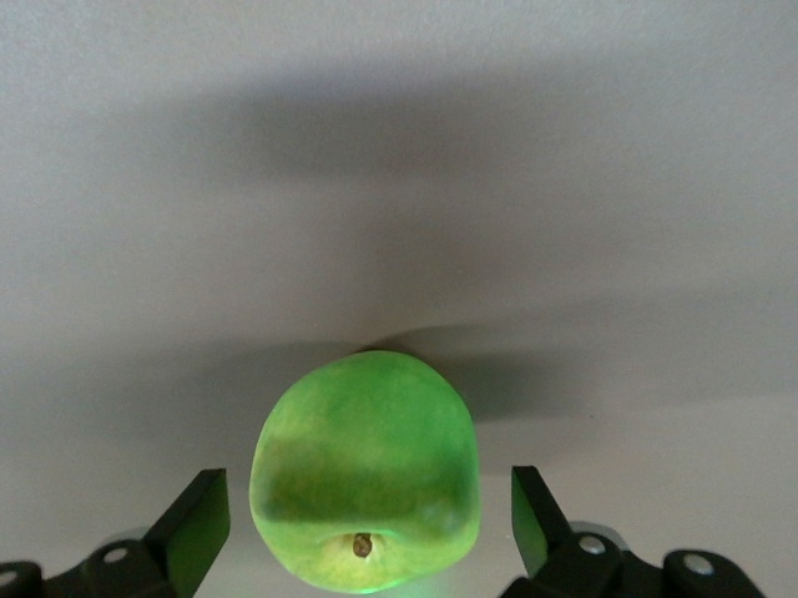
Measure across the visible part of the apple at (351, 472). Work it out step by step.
True span ≈ 7.5 cm
Edges: (251, 476), (478, 467)
Apparent span = √((478 − 251)² + (476 − 467)²) = 227 px
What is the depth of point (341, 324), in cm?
18.9
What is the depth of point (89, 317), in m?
0.201
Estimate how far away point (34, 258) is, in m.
0.189
